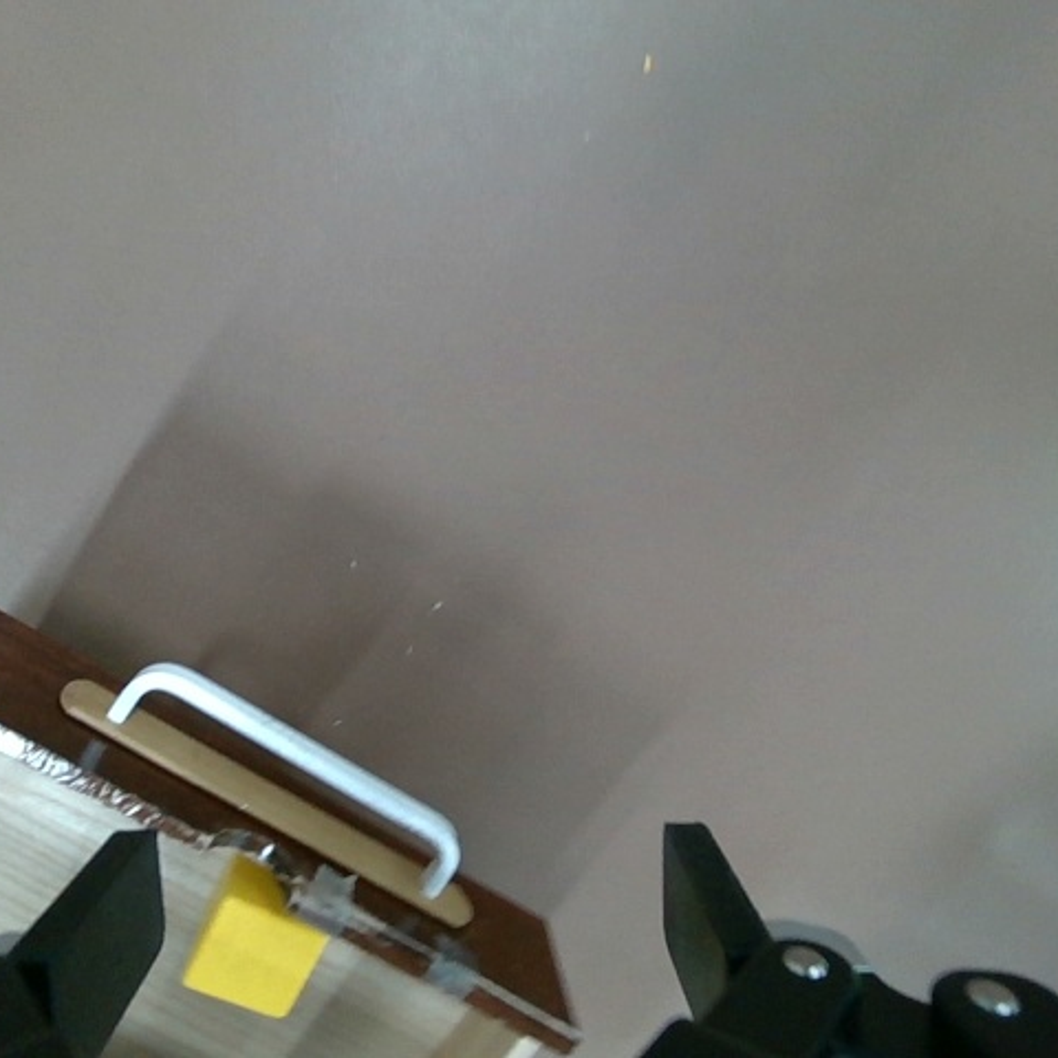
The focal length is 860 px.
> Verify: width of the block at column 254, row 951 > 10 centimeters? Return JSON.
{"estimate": false}
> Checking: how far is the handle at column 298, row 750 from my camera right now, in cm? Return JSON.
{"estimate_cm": 36.4}
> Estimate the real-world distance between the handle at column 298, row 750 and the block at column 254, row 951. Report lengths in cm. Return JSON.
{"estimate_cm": 8.8}
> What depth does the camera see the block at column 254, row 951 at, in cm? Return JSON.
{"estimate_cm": 36.3}
